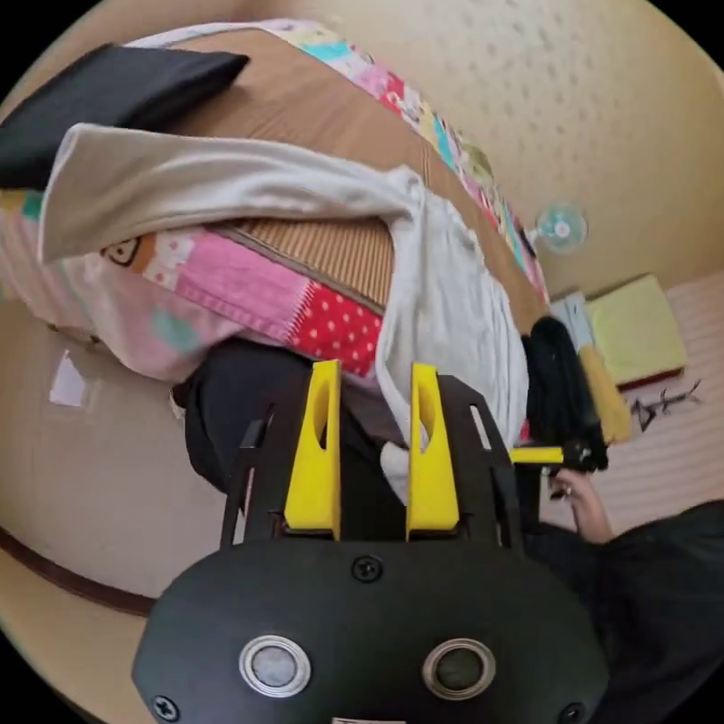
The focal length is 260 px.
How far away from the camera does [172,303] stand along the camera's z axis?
326 millimetres

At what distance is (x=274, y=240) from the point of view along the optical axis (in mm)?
397

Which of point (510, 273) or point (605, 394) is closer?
point (605, 394)

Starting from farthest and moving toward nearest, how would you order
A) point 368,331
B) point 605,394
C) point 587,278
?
1. point 587,278
2. point 605,394
3. point 368,331

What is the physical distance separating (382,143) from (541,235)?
7.495ft

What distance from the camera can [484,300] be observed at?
0.80 meters

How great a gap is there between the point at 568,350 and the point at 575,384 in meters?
0.15

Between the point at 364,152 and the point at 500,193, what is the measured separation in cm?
220.0

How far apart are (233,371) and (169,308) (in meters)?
0.14

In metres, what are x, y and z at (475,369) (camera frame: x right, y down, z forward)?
(0.317, 0.019, 0.675)

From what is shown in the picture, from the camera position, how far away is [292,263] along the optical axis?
0.41m

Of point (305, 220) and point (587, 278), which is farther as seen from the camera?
point (587, 278)

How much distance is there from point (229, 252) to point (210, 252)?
30 millimetres

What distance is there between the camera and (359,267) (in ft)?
1.61

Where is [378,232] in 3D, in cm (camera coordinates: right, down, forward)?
(3.5, -30.4, 56.1)

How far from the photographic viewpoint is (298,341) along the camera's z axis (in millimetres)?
418

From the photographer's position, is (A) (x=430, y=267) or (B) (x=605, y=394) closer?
(A) (x=430, y=267)

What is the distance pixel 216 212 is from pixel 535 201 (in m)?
3.06

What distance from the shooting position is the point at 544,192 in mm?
1910

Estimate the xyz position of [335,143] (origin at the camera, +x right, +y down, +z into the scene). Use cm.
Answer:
(-8.3, -60.3, 56.4)

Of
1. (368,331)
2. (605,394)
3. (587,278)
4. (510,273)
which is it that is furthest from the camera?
(587,278)

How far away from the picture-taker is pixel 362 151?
0.64 m

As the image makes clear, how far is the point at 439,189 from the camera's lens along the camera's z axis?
3.050 feet
